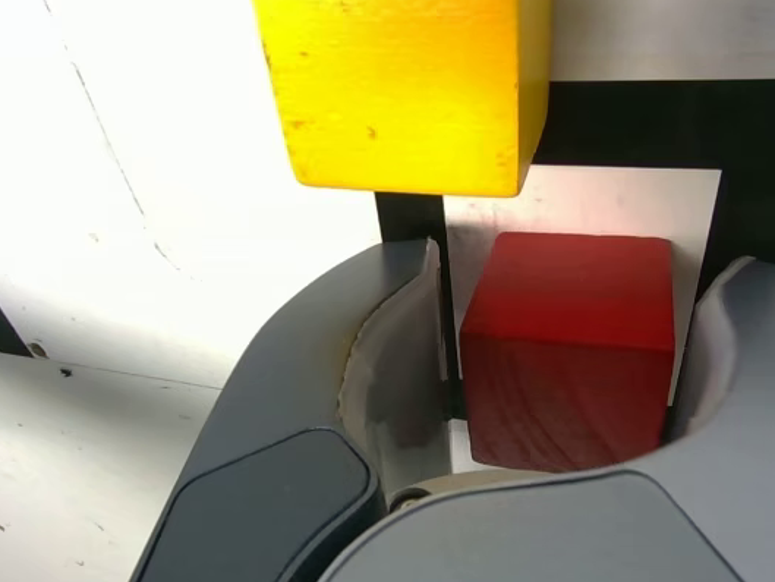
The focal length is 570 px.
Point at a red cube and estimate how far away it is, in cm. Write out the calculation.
Pixel: (569, 326)
Edge pixels: (460, 349), (672, 356)
Size in the image = √((672 - 460)² + (356 - 349)²) = 212 px
Actual size ≈ 3.9 cm
Distance = focal length · actual size / size in the image = 570 · 3.9 / 212 = 10.5 cm
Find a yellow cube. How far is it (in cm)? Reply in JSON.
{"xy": [409, 52], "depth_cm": 8.3}
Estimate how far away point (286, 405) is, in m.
0.08
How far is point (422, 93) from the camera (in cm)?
8.6
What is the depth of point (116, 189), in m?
0.17
